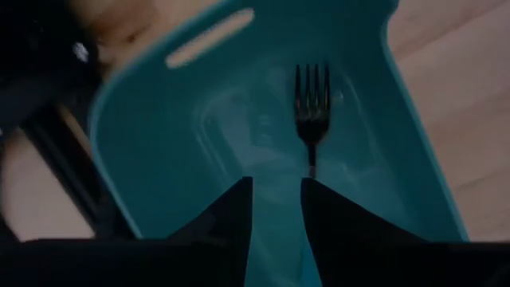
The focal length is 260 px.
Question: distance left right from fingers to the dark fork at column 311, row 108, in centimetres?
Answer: right: 2.6 centimetres

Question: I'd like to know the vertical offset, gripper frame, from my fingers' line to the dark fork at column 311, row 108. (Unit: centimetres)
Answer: up: 2.0 centimetres

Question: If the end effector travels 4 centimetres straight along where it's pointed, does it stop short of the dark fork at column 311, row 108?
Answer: yes

